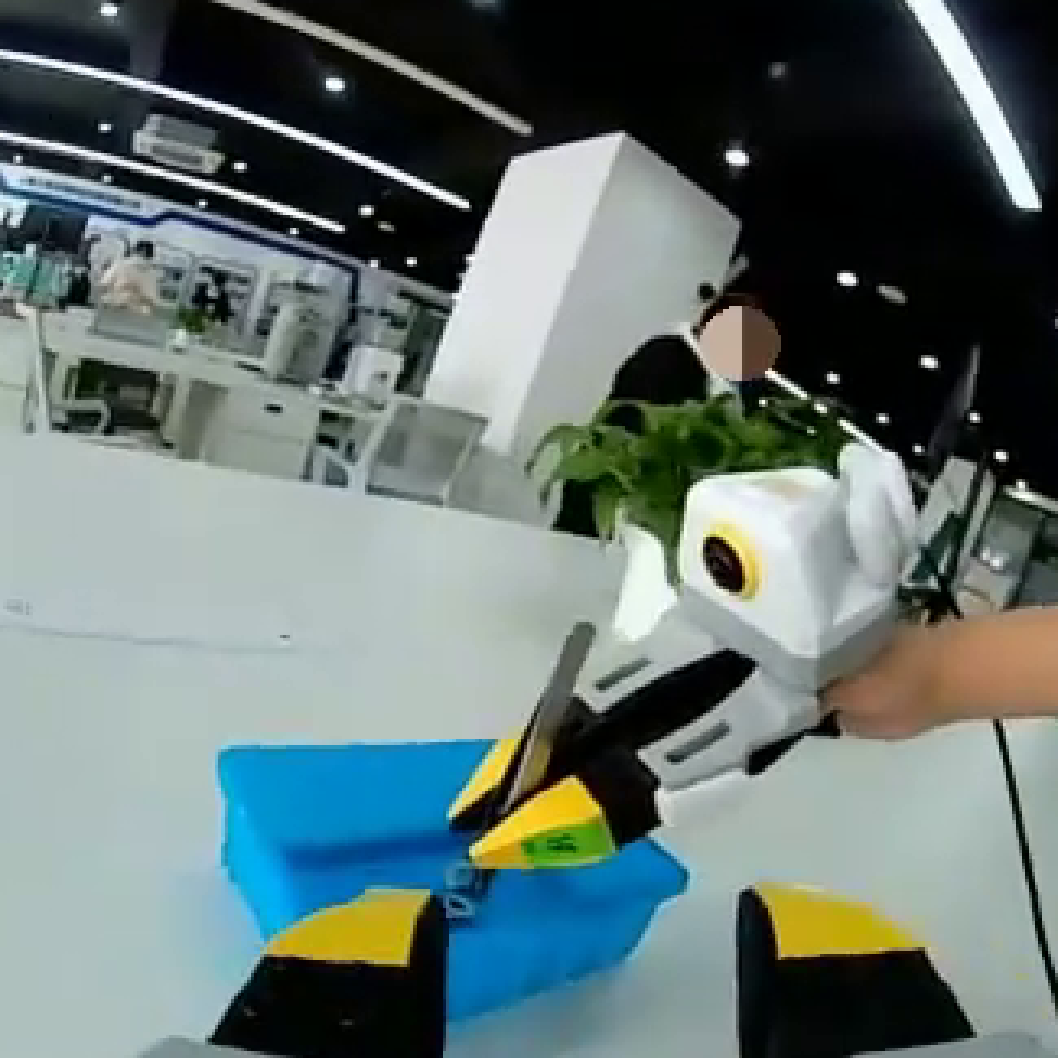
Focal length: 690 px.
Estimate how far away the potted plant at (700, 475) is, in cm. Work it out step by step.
True size ≈ 29.0 cm
Edges: (602, 528), (823, 409)
Apparent size = √((823 − 602)² + (528 − 409)²) = 251 px
Depth = focal length × true size ÷ apparent size = 690 × 29.0 ÷ 251 = 79.7 cm
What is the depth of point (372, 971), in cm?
7.8
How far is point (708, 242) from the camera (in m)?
3.501
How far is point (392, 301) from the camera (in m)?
5.402
